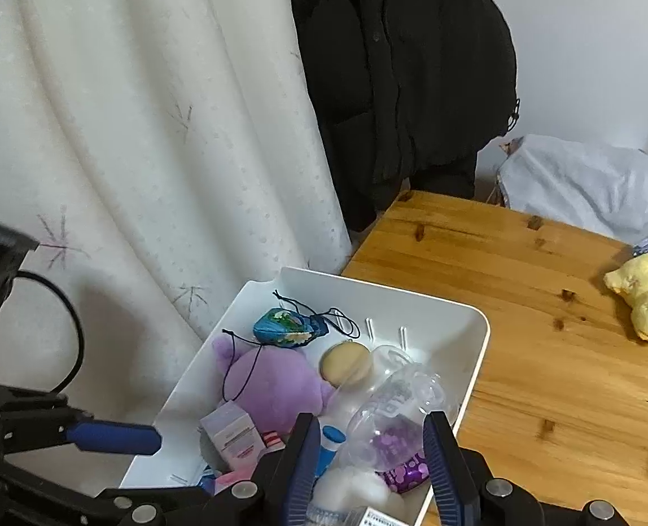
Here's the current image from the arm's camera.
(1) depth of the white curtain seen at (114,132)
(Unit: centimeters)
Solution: Maybe 24.2 centimeters.
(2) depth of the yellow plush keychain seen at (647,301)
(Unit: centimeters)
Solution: Around 26.6 centimeters.
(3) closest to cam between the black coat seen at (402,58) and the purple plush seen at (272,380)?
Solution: Closer: the purple plush
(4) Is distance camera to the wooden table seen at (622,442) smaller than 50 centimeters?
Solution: Yes.
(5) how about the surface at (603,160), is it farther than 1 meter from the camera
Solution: No.
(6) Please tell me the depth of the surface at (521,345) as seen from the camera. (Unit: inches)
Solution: Its depth is about 12.6 inches.
